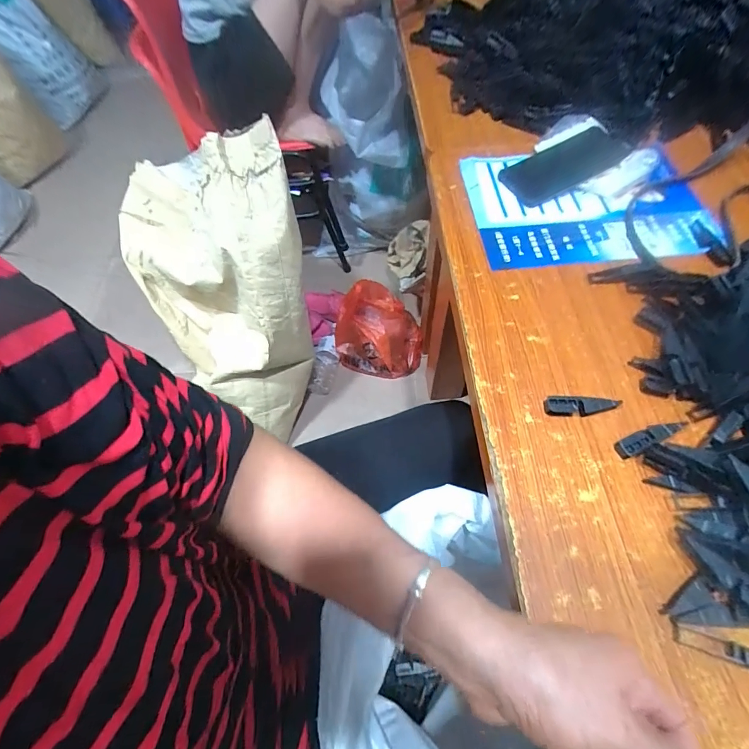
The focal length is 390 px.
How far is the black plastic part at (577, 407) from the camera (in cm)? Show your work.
Edges: (543, 403), (620, 405)
True span ≈ 7.1 cm
Span in pixels = √((620 − 543)² + (405 − 403)²) = 77 px
Depth = focal length × true span / span in pixels = 390 × 7.1 / 77 = 36.0 cm
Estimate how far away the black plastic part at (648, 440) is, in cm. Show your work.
Edges: (618, 455), (682, 422)
True span ≈ 6.2 cm
Span in pixels = √((682 − 618)² + (455 − 422)²) = 72 px
Depth = focal length × true span / span in pixels = 390 × 6.2 / 72 = 33.6 cm
